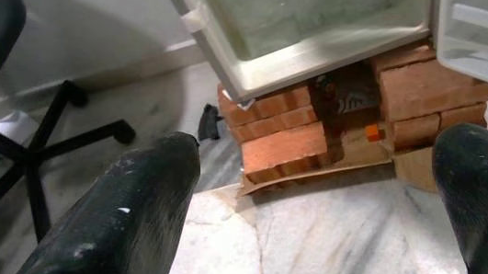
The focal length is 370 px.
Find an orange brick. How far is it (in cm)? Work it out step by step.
Position in the image: (470, 114)
Edges: (441, 118), (484, 113)
Size in the image = sqrt((484 - 441)^2 + (118 - 113)^2) = 43 px
True size: about 9.3 cm
Depth = focal length * true size / size in the image = 370 * 9.3 / 43 = 80.0 cm
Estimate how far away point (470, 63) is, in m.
0.622
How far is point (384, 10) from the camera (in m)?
0.818
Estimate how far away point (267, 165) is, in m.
0.884
